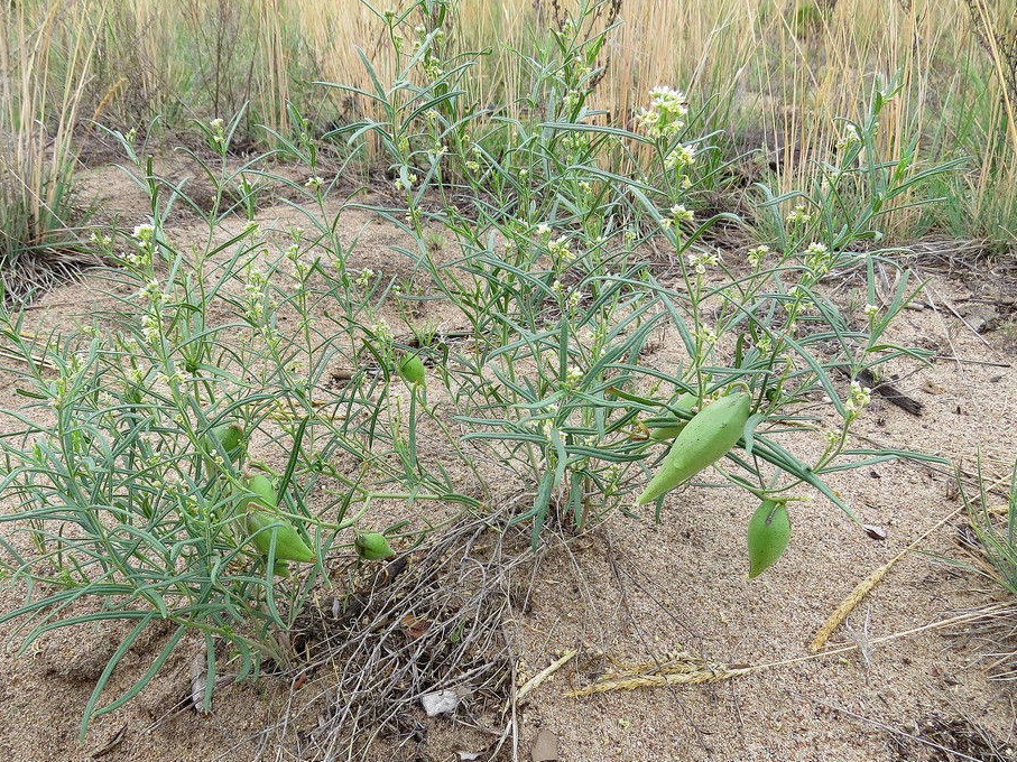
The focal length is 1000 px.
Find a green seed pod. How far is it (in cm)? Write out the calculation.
Position in the image: (701, 444)
Endpoints: (640, 504), (748, 396)
Span in the image = √((748 − 640)² + (504 − 396)²) = 153 px
True span ≈ 5.4 cm
Depth = focal length × true span ÷ span in the image = 1000 × 5.4 ÷ 153 = 35.3 cm
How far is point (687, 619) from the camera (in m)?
0.481
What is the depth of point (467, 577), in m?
0.492
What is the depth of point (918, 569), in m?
0.504
